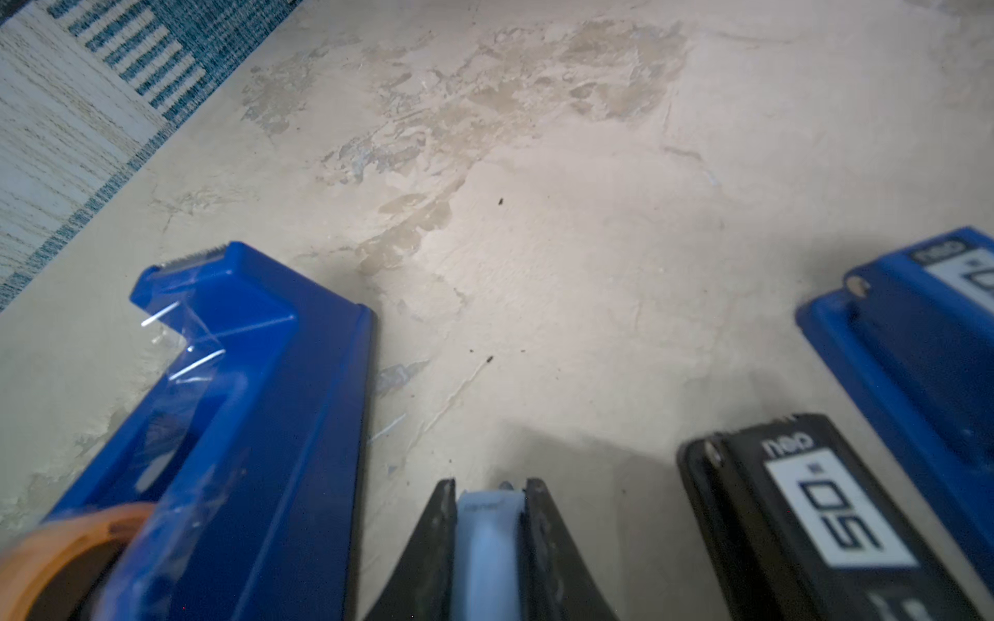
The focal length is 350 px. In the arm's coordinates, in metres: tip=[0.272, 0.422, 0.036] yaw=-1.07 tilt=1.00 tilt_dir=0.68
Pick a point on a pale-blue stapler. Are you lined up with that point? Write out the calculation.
Pale-blue stapler: pixel (487, 554)
Going straight down, the gripper lands at: (488, 505)
Gap right in the picture ≈ 0.003 m
Gap up in the picture ≈ -0.010 m
Picture right, in the arm's axes = (cos(yaw), sin(yaw)) = (cos(-1.07), sin(-1.07)) = (0.480, -0.877)
Picture up, in the arm's axes = (-sin(yaw), cos(yaw)) = (0.877, 0.480)
Move = gap right * picture right + gap up * picture up = 0.003 * (0.480, -0.877) + (-0.010) * (0.877, 0.480) = (-0.007, -0.007) m
New position = tip + move = (0.272, 0.422) + (-0.007, -0.007) = (0.265, 0.415) m
Length of the move = sqrt((-0.007)^2 + (-0.007)^2) = 0.010 m
Lined up (within 0.02 m)? 0.010 < 0.02, so yes
